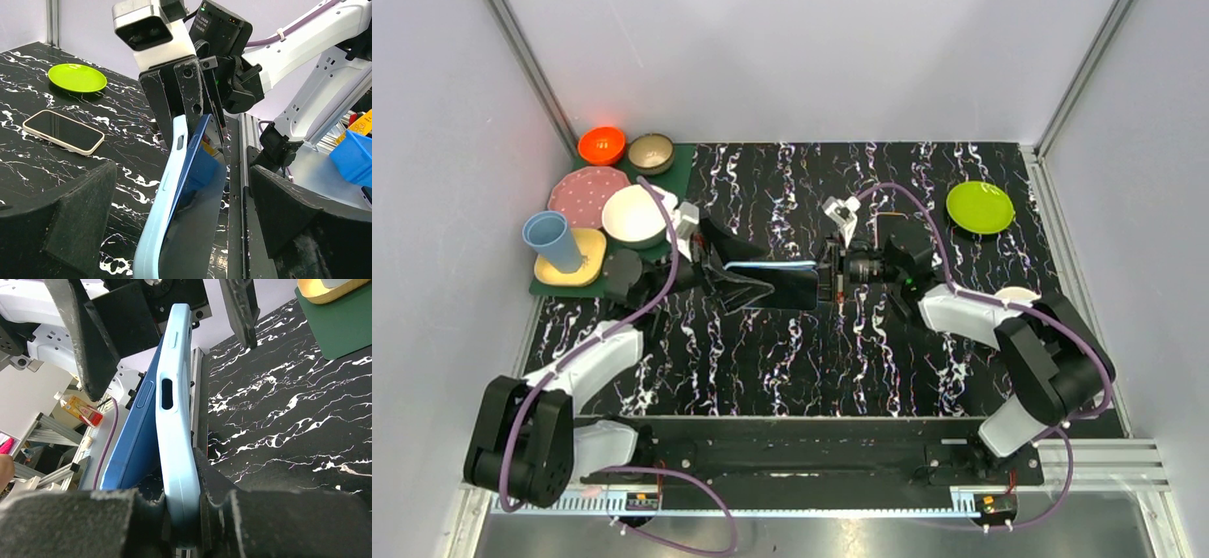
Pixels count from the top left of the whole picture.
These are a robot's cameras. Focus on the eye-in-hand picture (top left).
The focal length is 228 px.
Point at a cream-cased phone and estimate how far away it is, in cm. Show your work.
Position in the image: (64, 132)
Edges: (30, 117), (98, 146)
Size in the image = √((98 - 30)² + (146 - 117)²) = 74 px
Actual size ≈ 15.8 cm
Depth = focal length · actual size / size in the image = 228 · 15.8 / 74 = 48.7 cm
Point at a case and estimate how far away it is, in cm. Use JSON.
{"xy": [165, 191], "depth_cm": 12.5}
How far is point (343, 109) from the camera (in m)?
0.776
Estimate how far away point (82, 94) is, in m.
0.615
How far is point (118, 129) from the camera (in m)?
0.558
